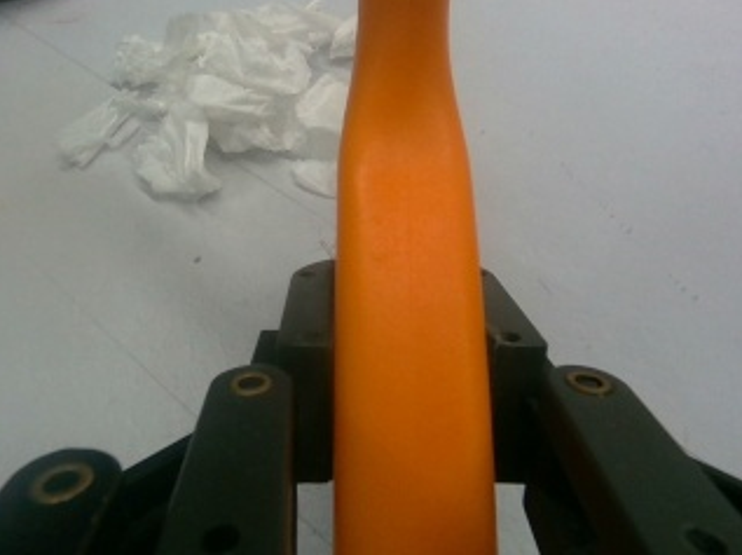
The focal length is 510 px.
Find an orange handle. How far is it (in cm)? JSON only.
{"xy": [415, 504], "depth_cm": 6.8}
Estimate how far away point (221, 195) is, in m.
0.228
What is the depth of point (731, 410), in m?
0.167
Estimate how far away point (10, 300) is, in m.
0.206
